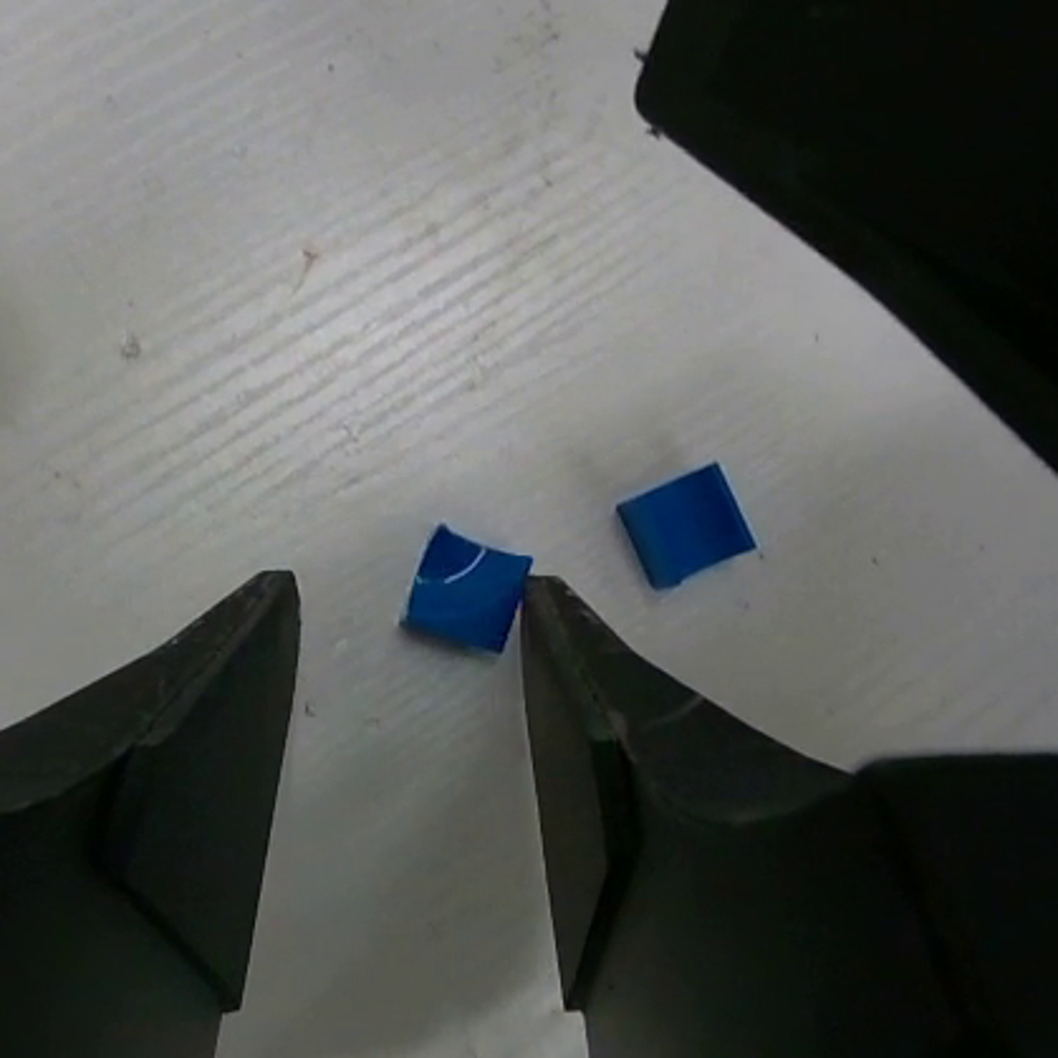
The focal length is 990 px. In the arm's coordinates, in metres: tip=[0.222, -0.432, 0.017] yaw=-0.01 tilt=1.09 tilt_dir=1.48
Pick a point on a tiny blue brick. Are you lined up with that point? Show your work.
Tiny blue brick: pixel (688, 526)
Where the gripper would land if lowered vertically: (418, 598)
Gap right in the picture: about 0.044 m
Gap up in the picture: about 0.011 m
Picture right, in the arm's axes = (cos(yaw), sin(yaw)) = (cos(-0.01), sin(-0.01)) = (1.000, -0.010)
Picture up, in the arm's axes = (-sin(yaw), cos(yaw)) = (0.010, 1.000)
Move = gap right * picture right + gap up * picture up = 0.044 * (1.000, -0.010) + 0.011 * (0.010, 1.000) = (0.044, 0.011) m
Goal = tip + move = (0.222, -0.432) + (0.044, 0.011) = (0.266, -0.421) m
Length of the move = sqrt(0.044^2 + 0.011^2) = 0.045 m
Lined up (within 0.02 m)? 0.045 >= 0.02, so no
